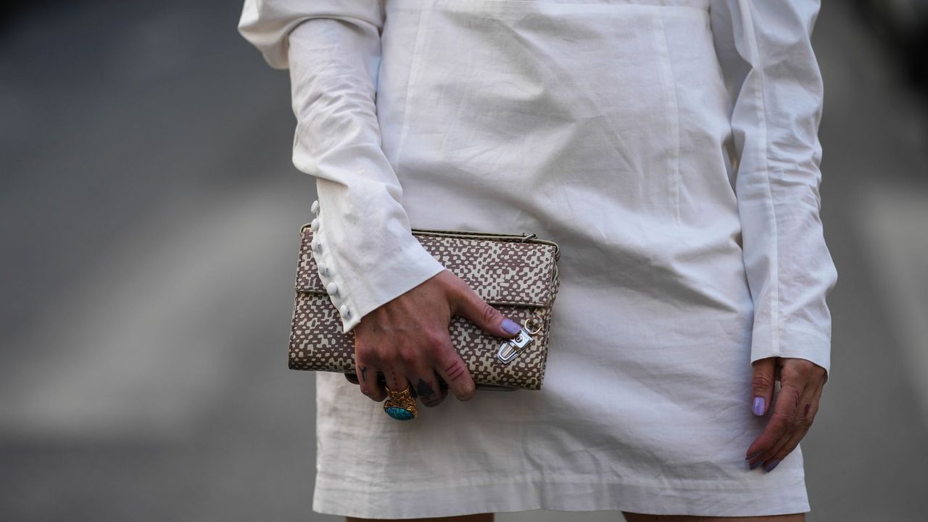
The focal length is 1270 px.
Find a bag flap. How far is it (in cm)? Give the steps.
Location: (473, 266)
Edges: (300, 260), (556, 270)
Size in the image = sqrt((556 - 300)^2 + (270 - 260)^2) = 256 px
Actual size ≈ 23.5 cm
Depth = focal length * actual size / size in the image = 1270 * 23.5 / 256 = 116.6 cm
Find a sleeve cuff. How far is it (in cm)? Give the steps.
Location: (792, 344)
Edges: (752, 340), (831, 349)
Size in the image = sqrt((831 - 752)^2 + (349 - 340)^2) = 80 px
Actual size ≈ 7.5 cm
Depth = focal length * actual size / size in the image = 1270 * 7.5 / 80 = 119.1 cm
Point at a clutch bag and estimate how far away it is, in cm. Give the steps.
Location: (483, 271)
Edges: (292, 320), (554, 299)
Size in the image = sqrt((554 - 292)^2 + (320 - 299)^2) = 263 px
Actual size ≈ 23.9 cm
Depth = focal length * actual size / size in the image = 1270 * 23.9 / 263 = 115.4 cm
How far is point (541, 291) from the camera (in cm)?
115.0
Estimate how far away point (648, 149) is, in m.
1.230
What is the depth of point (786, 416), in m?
1.186
